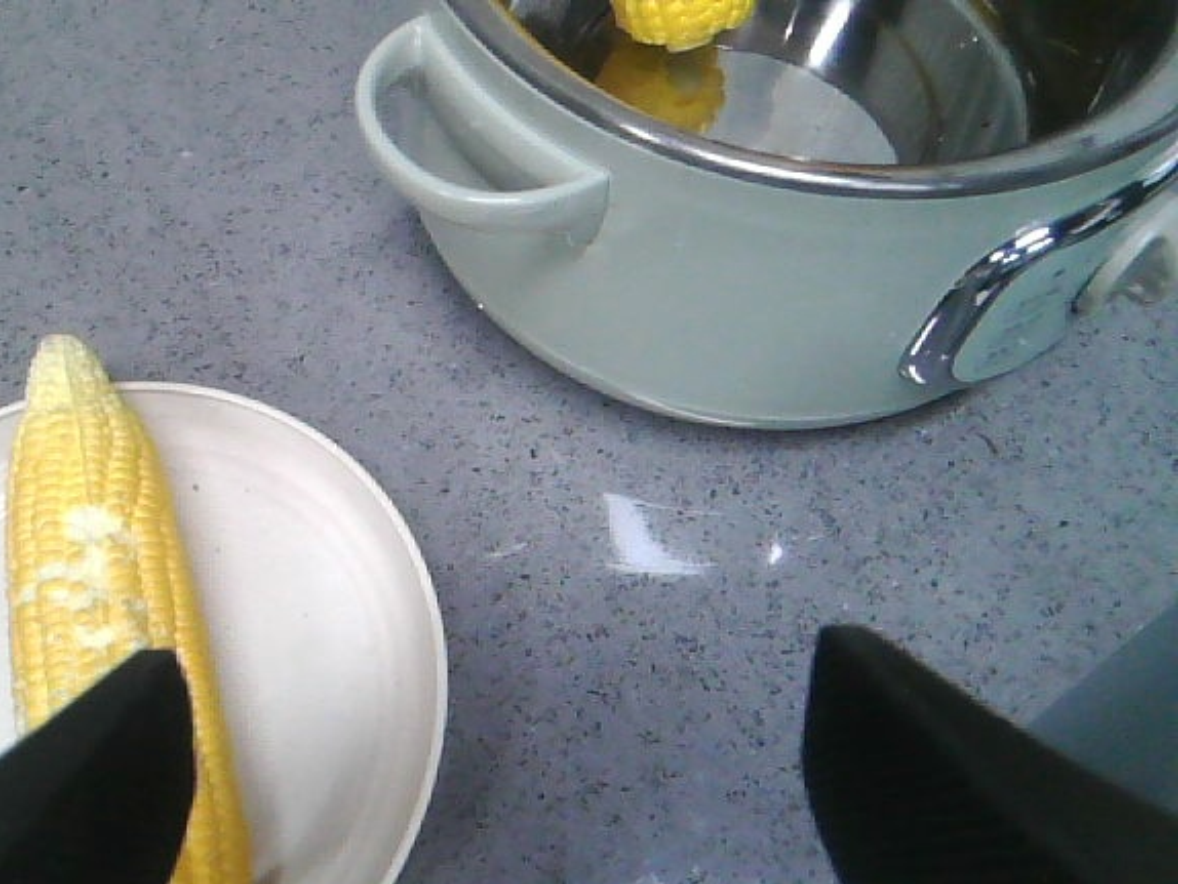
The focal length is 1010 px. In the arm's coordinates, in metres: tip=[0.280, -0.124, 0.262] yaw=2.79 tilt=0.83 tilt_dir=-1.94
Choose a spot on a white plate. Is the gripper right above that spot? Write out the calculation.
White plate: at (327, 618)
Where the gripper would land: (472, 839)
Gap right in the image ≈ -0.046 m
Gap up in the image ≈ 0.063 m
Image right, in the arm's axes = (cos(yaw), sin(yaw)) = (cos(2.79), sin(2.79)) = (-0.939, 0.344)
Image up, in the arm's axes = (-sin(yaw), cos(yaw)) = (-0.344, -0.939)
Move = gap right · image right + gap up · image up = -0.046 · (-0.939, 0.344) + 0.063 · (-0.344, -0.939) = (0.022, -0.075) m
Goal = tip + move = (0.280, -0.124) + (0.022, -0.075) = (0.302, -0.199) m
Length of the move = √(0.022² + (-0.075)²) = 0.078 m
Lined up (within 0.02 m)? 0.078 ≥ 0.02, so no
